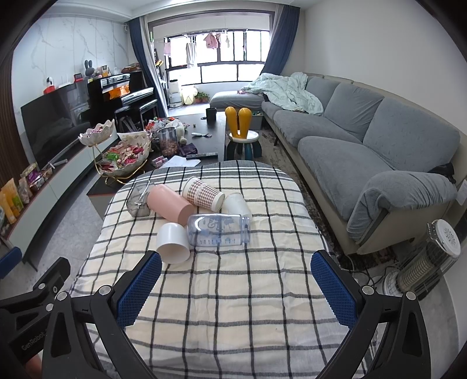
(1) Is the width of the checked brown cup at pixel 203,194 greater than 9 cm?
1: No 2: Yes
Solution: 1
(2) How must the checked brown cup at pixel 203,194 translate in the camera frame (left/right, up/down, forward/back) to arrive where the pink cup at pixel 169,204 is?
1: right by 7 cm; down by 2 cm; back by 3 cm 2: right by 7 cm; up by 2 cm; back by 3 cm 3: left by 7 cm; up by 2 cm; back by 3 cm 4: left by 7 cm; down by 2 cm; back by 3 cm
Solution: 4
